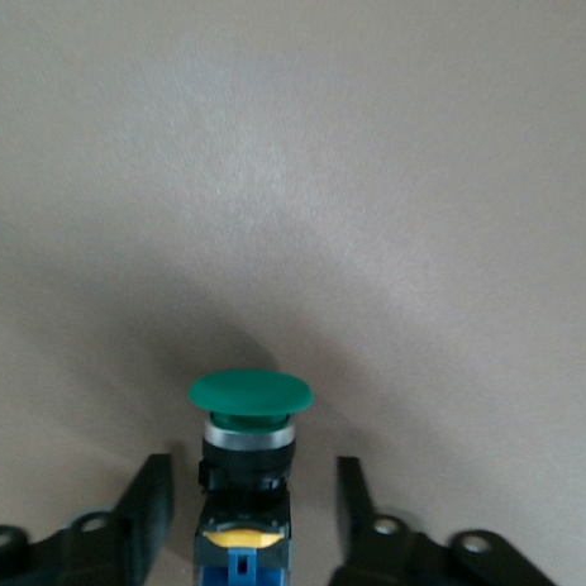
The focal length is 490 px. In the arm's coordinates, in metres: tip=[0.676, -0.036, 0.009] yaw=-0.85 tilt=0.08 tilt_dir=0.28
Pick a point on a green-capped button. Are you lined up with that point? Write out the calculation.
Green-capped button: at (249, 442)
Spot straight below the gripper: (256, 484)
Error right in the picture ≈ -0.001 m
Error up in the picture ≈ 0.018 m
Picture right, in the arm's axes = (cos(yaw), sin(yaw)) = (cos(-0.85), sin(-0.85)) = (0.660, -0.751)
Picture up, in the arm's axes = (-sin(yaw), cos(yaw)) = (0.751, 0.660)
Move = error right * picture right + error up * picture up = -0.001 * (0.660, -0.751) + 0.018 * (0.751, 0.660) = (0.013, 0.013) m
New position = tip + move = (0.676, -0.036) + (0.013, 0.013) = (0.689, -0.023) m
Length of the move = sqrt(0.013^2 + 0.013^2) = 0.018 m
Lined up (within 0.02 m)? 0.018 < 0.02, so yes
